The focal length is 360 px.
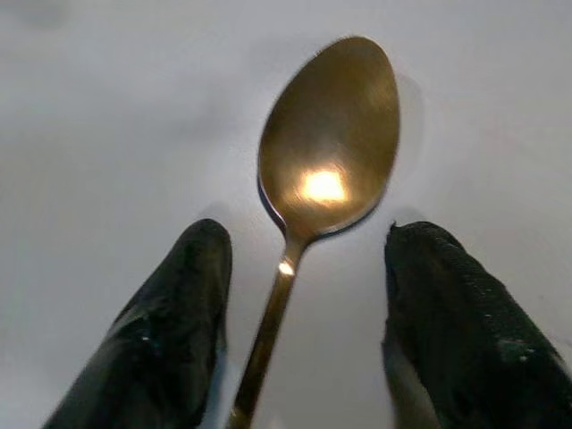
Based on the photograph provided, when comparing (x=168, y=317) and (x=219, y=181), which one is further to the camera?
(x=219, y=181)

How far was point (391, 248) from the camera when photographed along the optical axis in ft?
0.323

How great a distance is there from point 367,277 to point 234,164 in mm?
54

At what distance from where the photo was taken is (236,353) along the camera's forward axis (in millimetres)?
96

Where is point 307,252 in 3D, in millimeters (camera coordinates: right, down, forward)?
(7, 12, 103)

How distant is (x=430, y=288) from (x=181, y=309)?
0.164ft

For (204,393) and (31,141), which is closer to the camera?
(204,393)

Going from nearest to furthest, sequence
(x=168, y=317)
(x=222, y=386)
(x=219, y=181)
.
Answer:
(x=168, y=317) < (x=222, y=386) < (x=219, y=181)

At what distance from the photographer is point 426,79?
0.394ft

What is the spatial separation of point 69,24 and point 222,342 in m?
0.126

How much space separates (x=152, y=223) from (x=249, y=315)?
41mm

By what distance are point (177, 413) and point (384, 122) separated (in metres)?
0.088

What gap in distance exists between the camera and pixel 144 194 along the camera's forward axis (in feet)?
0.375

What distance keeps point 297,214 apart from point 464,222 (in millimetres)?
50

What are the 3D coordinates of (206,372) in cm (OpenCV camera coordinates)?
(-1.5, 3.3, 7.4)

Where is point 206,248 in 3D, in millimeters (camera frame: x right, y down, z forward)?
(-19, 9, 89)

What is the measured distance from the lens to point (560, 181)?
0.354ft

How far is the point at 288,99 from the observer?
10.8 centimetres

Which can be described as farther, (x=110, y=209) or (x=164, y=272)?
(x=110, y=209)

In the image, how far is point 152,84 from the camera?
12.5cm

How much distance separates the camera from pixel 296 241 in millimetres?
99

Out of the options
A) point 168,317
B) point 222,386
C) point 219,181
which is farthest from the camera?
point 219,181

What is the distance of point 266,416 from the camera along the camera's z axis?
3.57 inches
